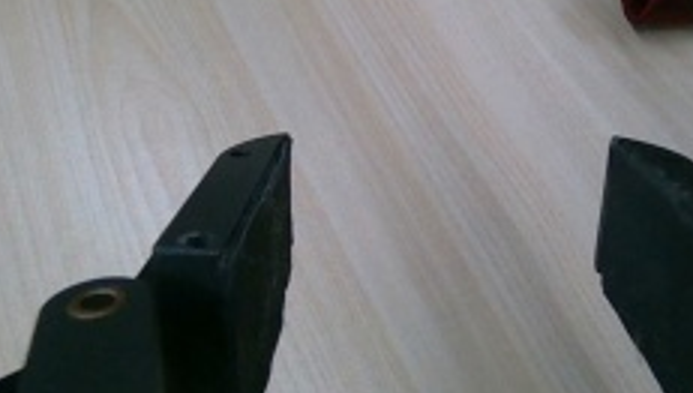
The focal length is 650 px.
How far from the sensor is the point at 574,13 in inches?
7.64

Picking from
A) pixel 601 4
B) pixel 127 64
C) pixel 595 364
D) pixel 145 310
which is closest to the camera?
pixel 145 310

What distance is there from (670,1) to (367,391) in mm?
136

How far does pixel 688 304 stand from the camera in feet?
0.25

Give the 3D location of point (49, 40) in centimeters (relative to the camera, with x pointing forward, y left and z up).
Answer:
(23.0, 10.4, 5.5)

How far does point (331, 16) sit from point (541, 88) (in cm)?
7.2

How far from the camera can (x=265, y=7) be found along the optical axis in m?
0.22

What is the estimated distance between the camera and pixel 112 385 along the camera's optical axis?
0.06 meters

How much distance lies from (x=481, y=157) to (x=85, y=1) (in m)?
0.15

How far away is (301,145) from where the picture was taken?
7.88 inches

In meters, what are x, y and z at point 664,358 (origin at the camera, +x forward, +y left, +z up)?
(0.084, -0.041, -0.021)

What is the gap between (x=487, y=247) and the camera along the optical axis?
0.593 ft

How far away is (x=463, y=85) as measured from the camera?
19.5 centimetres

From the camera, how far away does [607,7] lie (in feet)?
0.63

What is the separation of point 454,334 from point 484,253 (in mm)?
23

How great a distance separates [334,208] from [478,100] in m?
0.05

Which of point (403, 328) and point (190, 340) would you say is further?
point (403, 328)

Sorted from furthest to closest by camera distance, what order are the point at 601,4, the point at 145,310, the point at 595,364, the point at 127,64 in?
the point at 127,64 → the point at 601,4 → the point at 595,364 → the point at 145,310

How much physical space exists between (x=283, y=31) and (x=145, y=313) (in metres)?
0.16

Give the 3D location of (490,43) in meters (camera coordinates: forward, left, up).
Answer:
(0.197, -0.045, 0.047)

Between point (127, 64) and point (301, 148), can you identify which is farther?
point (127, 64)

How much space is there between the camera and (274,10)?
8.47 inches

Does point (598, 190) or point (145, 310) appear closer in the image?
point (145, 310)
